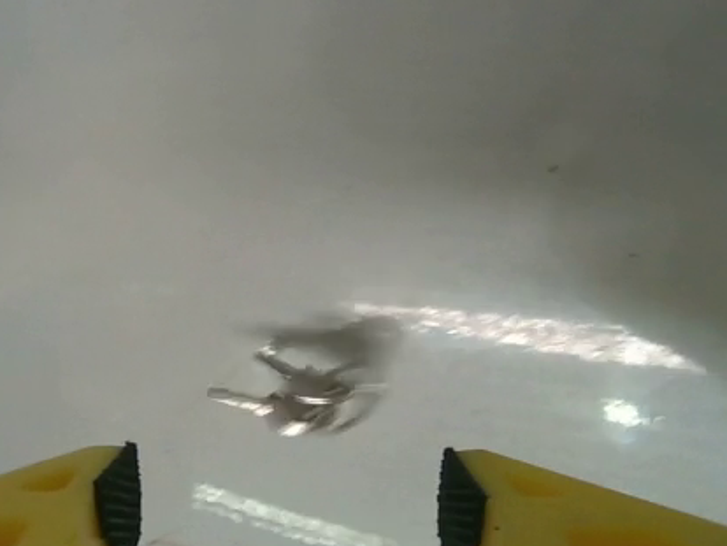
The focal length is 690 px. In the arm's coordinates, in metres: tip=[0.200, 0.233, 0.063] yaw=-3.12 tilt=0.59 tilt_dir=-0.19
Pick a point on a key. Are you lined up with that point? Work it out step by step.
Key: at (294, 402)
Going straight down, the gripper lands at: (433, 336)
Offset right in the picture ~ -0.032 m
Offset up in the picture ~ -0.026 m
Picture right, in the arm's axes = (cos(yaw), sin(yaw)) = (cos(-3.12), sin(-3.12)) = (-1.000, -0.022)
Picture up, in the arm's axes = (-sin(yaw), cos(yaw)) = (0.022, -1.000)
Move = offset right * picture right + offset up * picture up = -0.032 * (-1.000, -0.022) + (-0.026) * (0.022, -1.000) = (0.031, 0.027) m
New position = tip + move = (0.200, 0.233) + (0.031, 0.027) = (0.231, 0.260) m
Length of the move = sqrt(0.031**2 + 0.027**2) = 0.041 m
Lined up (within 0.02 m)? 0.041 >= 0.02, so no
